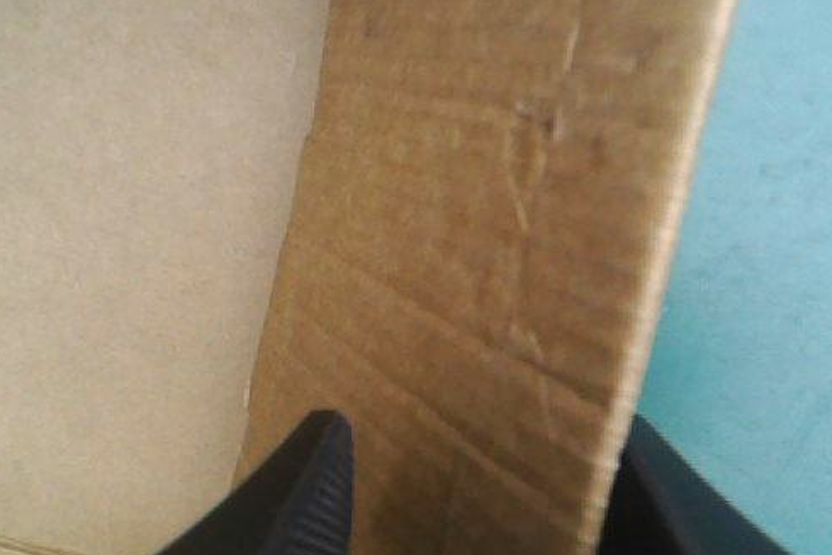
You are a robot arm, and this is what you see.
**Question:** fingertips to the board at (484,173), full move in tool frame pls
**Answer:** 1 millimeter right, 42 millimeters up and 11 millimeters forward

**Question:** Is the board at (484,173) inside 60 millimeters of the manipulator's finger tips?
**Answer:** yes

